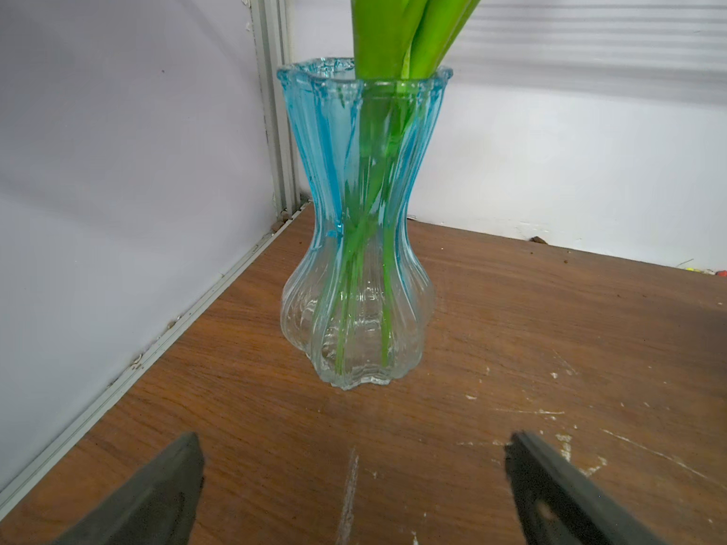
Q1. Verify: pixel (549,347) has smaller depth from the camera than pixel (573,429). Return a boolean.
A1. False

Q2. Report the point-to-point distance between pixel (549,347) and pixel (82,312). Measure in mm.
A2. 390 mm.

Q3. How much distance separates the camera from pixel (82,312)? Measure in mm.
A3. 246 mm.

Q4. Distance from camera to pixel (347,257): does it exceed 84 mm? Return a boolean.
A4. True

